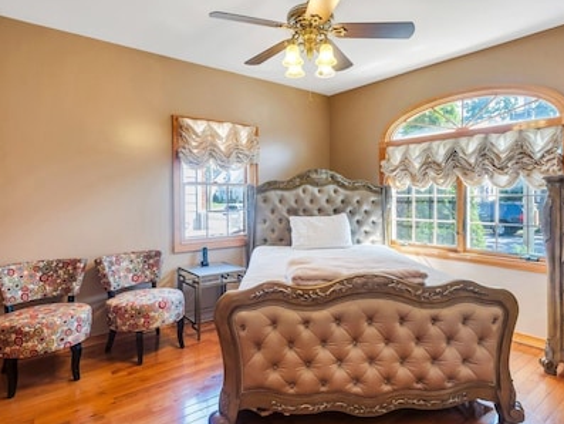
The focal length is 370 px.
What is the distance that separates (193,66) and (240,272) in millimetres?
2299

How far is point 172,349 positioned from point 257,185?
2.00 metres

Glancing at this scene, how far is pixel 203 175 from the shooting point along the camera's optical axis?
165 inches

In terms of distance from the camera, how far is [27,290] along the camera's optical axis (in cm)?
307

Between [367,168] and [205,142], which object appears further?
[367,168]

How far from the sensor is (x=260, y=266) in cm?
314

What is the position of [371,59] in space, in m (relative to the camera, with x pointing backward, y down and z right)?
(-3.77, -1.63, 0.96)

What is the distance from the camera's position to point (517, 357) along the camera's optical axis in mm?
3130

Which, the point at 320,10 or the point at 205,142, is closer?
the point at 320,10

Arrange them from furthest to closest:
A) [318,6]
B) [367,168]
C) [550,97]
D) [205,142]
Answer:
1. [367,168]
2. [205,142]
3. [550,97]
4. [318,6]

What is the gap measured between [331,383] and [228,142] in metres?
2.84

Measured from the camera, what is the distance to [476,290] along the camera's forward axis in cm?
213

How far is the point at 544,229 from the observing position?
2.78 meters

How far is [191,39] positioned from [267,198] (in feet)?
6.13

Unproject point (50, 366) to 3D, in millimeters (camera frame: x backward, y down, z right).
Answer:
(-3158, 1259, -1899)

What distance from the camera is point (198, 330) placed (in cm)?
367

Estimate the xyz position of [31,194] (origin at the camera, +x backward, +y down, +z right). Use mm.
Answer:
(-3192, -160, -2118)

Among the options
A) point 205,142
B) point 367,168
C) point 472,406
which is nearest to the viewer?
point 472,406

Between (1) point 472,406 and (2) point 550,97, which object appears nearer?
(1) point 472,406

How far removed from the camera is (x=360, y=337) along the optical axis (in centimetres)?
215

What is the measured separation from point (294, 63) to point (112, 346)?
9.83 feet

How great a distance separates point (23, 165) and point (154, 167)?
108 cm

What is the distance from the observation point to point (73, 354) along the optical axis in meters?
2.90
